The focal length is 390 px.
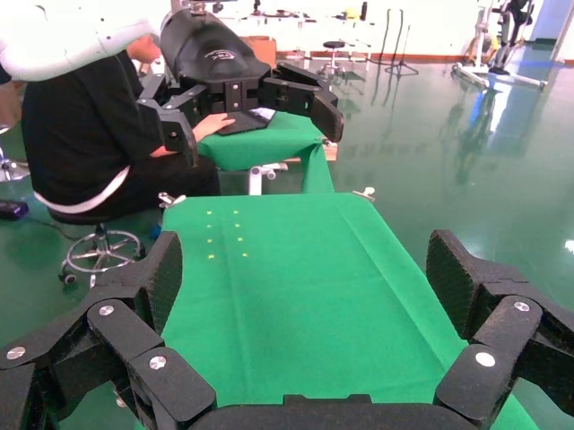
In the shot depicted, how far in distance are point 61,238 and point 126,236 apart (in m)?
0.308

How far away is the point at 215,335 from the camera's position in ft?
2.179

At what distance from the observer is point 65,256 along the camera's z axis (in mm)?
1458

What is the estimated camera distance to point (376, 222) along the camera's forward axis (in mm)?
970

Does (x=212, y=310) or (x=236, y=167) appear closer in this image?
(x=212, y=310)

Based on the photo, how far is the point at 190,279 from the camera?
77.6 cm

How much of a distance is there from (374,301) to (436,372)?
0.169 metres

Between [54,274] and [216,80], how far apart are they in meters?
1.490

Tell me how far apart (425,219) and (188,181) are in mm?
1259

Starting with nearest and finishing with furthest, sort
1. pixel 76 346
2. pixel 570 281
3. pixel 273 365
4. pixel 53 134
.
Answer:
1. pixel 76 346
2. pixel 273 365
3. pixel 53 134
4. pixel 570 281

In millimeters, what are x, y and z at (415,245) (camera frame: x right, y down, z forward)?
(604, 146, 1846)

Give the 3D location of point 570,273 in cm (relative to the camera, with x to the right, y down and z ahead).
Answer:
(123.6, 25.6, 170.6)

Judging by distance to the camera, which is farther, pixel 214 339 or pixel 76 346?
pixel 214 339

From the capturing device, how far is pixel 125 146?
116.5cm

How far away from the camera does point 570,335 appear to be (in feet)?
0.309

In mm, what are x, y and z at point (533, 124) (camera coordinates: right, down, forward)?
(1963, -719, 3138)

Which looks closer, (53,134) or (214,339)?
(214,339)

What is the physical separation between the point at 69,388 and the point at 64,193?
126.0cm

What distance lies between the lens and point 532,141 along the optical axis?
2.873 m

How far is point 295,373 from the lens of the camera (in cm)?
61.4

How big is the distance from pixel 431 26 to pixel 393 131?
217.2 cm

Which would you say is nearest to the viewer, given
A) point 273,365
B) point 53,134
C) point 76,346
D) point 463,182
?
point 76,346

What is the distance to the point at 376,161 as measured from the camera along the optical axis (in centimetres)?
255.9
